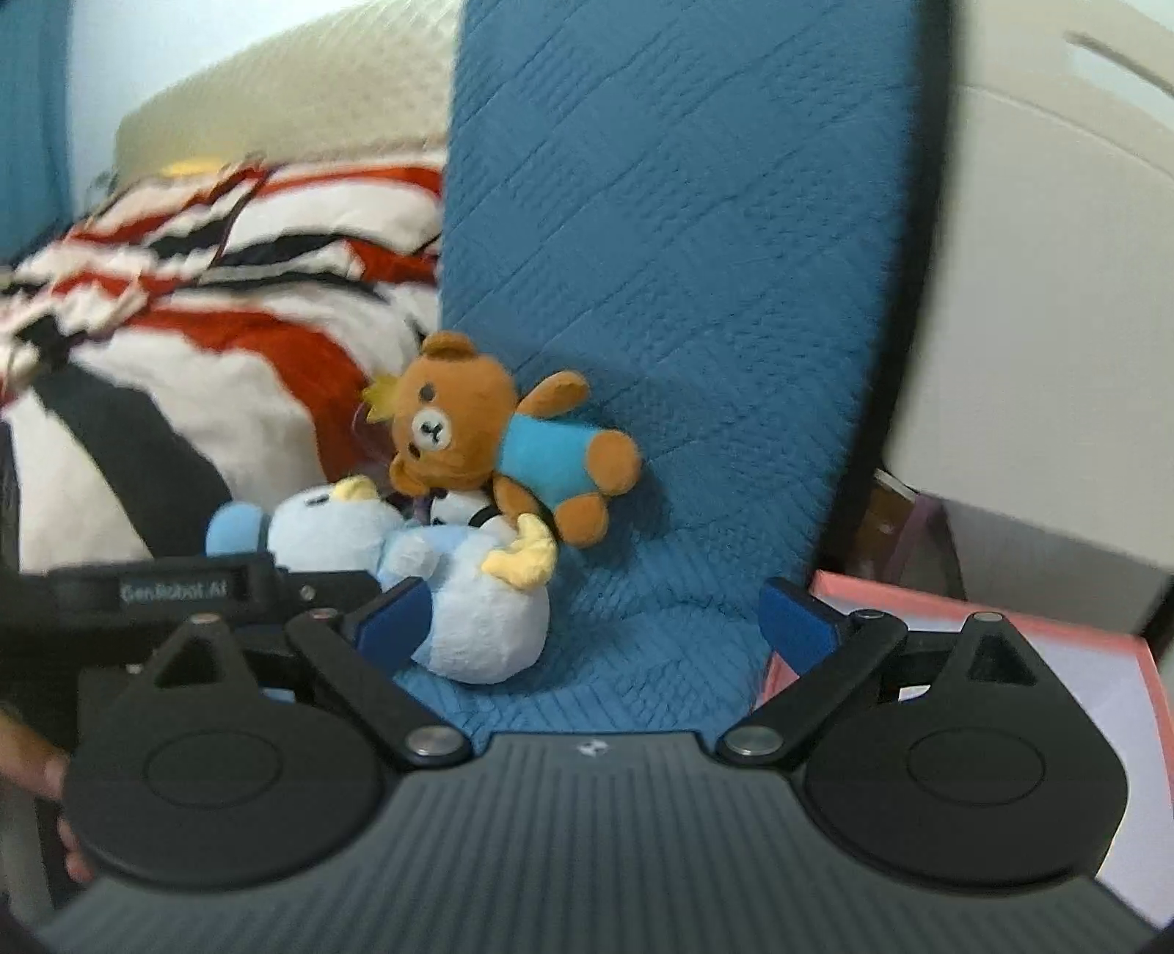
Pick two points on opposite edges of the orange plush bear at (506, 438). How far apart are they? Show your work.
Physical size ≈ 20.5 cm
Opposite edges: (390, 399), (635, 482)
Size in pixels = sqrt((635 - 390)^2 + (482 - 399)^2) = 259 px
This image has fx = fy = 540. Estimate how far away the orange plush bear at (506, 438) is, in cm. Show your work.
Depth = focal length * physical size / size in pixels = 540 * 20.5 / 259 = 42.7 cm
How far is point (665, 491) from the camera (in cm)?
42.1
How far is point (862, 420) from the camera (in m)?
0.272
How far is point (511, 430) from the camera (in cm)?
40.7
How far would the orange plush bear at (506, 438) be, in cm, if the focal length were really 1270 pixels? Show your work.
Depth = focal length * physical size / size in pixels = 1270 * 20.5 / 259 = 100.5 cm
